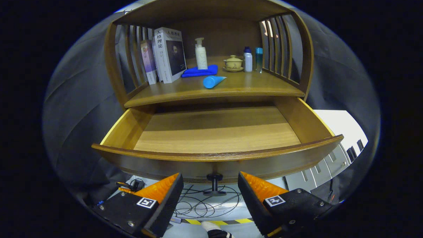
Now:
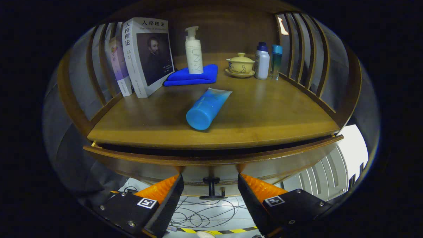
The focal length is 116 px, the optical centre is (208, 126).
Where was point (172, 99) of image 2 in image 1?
[190, 82]
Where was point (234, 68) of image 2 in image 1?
[229, 65]
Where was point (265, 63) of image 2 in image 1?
[249, 61]
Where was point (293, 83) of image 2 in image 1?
[272, 73]
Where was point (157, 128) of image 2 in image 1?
[186, 91]
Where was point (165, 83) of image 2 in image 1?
[182, 75]
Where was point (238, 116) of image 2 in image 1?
[229, 85]
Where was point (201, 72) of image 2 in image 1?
[206, 68]
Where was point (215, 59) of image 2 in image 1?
[215, 60]
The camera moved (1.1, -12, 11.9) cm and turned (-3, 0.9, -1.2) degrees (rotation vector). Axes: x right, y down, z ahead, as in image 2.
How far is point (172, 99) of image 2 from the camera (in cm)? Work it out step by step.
Same point in image 1: (190, 82)
Lens distortion: too large to triangulate
Depth by eye ≈ 21.1 cm
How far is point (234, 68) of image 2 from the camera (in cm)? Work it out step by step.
Same point in image 1: (229, 65)
Lens distortion: too large to triangulate
Depth by eye ≈ 26.8 cm
